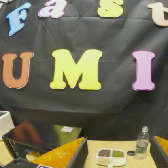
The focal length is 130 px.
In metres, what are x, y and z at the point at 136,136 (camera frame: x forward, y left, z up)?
(0.794, -0.366, -0.447)

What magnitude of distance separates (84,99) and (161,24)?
2.705 ft

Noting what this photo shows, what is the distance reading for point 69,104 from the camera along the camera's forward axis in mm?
846

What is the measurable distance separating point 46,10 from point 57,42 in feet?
1.175

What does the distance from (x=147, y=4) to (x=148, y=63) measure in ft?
1.861

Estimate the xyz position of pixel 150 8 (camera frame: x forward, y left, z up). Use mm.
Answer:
(692, -450, 672)

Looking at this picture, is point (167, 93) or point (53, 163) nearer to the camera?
point (53, 163)

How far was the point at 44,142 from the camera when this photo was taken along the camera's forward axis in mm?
457

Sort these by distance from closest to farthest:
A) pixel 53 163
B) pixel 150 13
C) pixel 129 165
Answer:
1. pixel 53 163
2. pixel 129 165
3. pixel 150 13

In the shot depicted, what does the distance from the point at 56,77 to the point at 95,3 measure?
684mm

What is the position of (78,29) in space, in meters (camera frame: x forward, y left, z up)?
(0.804, 0.063, 0.430)

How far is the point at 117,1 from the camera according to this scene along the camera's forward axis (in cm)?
74.1

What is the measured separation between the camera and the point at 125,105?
78.9cm

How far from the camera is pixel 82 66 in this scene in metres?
0.822

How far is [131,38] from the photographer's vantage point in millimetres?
747

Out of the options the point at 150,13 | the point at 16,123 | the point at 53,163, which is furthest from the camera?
the point at 16,123

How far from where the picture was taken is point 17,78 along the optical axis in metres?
0.854

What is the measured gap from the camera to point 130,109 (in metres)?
0.786

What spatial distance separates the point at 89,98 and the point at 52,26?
64.7cm

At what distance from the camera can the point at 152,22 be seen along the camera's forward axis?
0.702m

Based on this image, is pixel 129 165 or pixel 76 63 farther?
pixel 76 63

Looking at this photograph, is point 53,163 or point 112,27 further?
point 112,27

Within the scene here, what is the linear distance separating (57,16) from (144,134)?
3.392 feet
